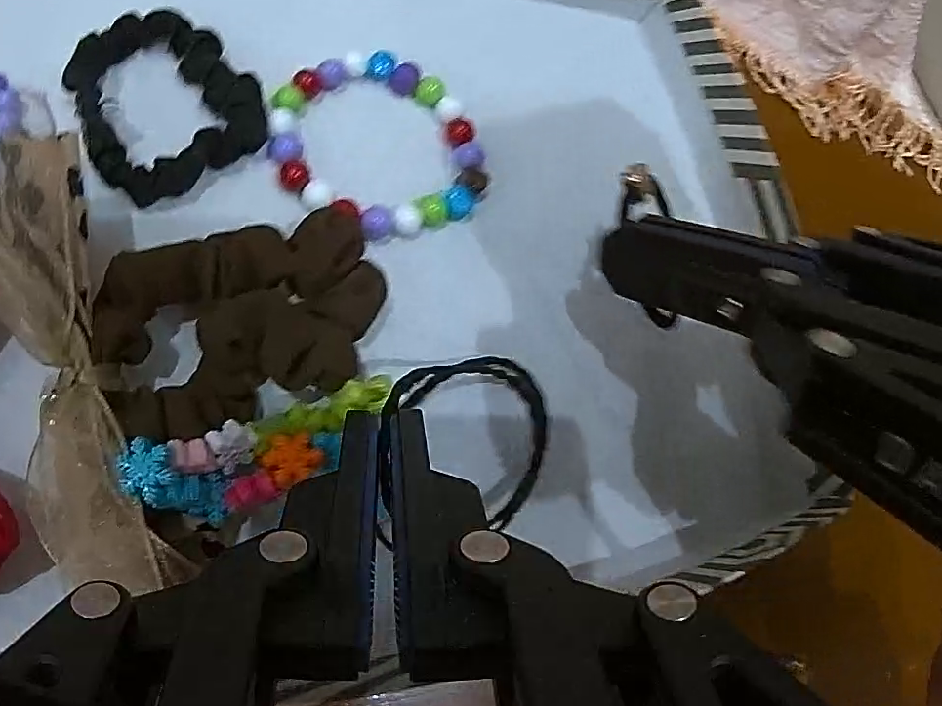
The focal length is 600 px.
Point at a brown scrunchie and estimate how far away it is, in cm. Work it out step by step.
Location: (247, 276)
Opposite edges: (220, 234), (256, 397)
Apparent size = √((256 - 220)² + (397 - 234)²) = 167 px
True size ≈ 4.1 cm
Depth = focal length × true size / apparent size = 600 × 4.1 / 167 = 14.7 cm
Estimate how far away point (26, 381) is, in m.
0.14
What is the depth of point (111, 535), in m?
0.10
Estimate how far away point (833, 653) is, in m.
0.16
